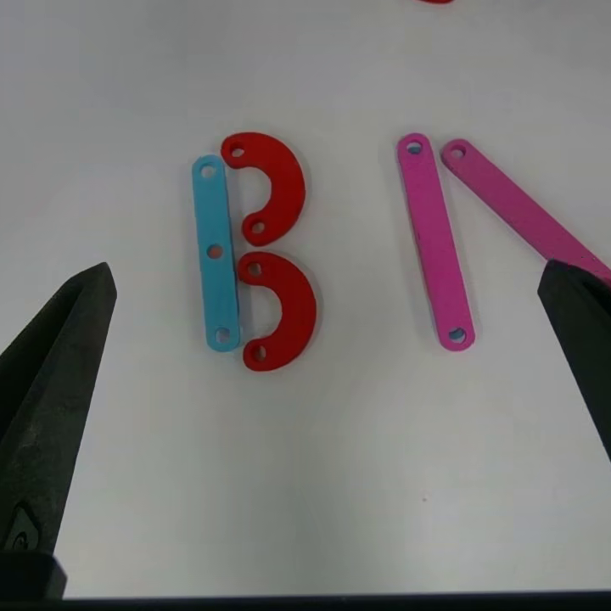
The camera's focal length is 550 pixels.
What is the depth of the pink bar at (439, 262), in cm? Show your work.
Actual size ≈ 13.2 cm
Endpoints: (409, 134), (460, 350)
Size in the image = sqrt((460 - 409)^2 + (350 - 134)^2) = 222 px
Depth = focal length * actual size / size in the image = 550 * 13.2 / 222 = 32.7 cm
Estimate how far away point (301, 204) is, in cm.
33.2
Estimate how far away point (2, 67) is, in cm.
38.2
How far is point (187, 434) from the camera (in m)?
0.329
